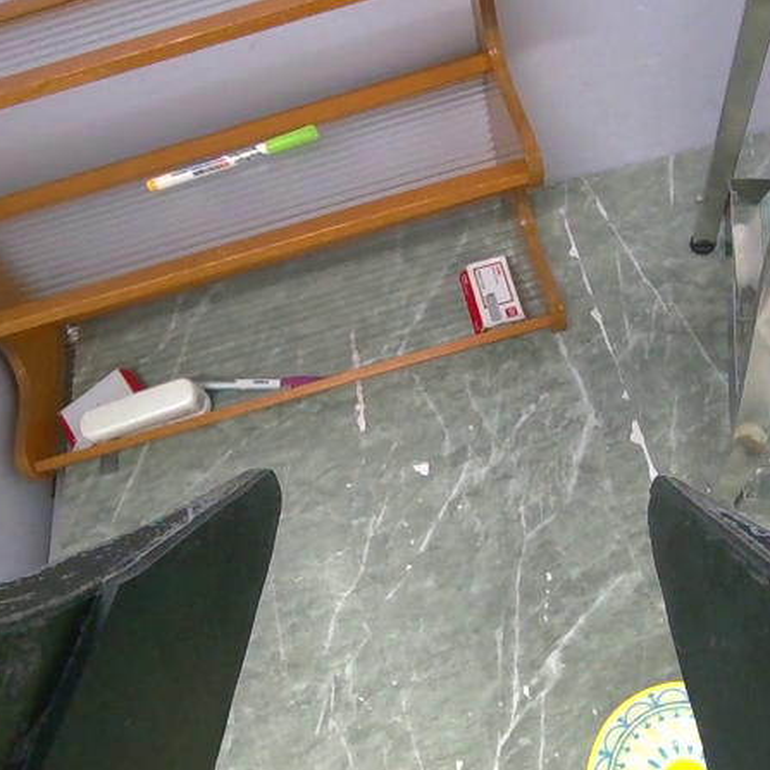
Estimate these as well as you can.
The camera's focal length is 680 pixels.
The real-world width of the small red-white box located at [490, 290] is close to 0.043 m.
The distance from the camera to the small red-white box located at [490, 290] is 0.602 m.
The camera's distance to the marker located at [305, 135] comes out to 0.531 m.
